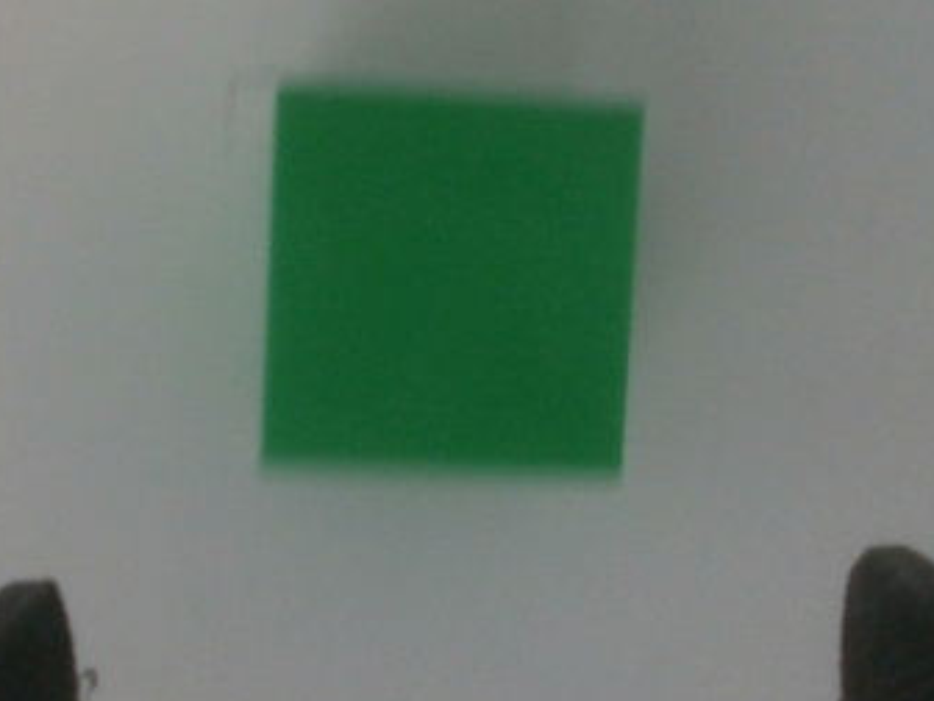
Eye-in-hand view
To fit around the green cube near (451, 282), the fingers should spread 47 mm.
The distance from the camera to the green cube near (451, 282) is 160 mm.
